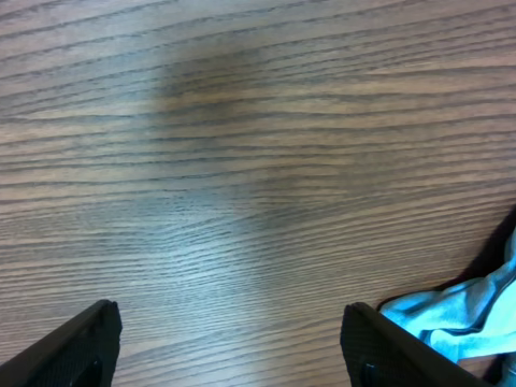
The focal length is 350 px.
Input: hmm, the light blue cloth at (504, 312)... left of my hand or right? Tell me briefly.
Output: Right, judging by the image.
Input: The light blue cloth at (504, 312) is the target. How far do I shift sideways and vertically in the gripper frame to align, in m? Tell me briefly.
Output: Move the gripper 0.166 m right and 0.082 m down.
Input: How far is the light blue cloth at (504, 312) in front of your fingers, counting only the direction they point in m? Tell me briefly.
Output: 0.090 m or so.
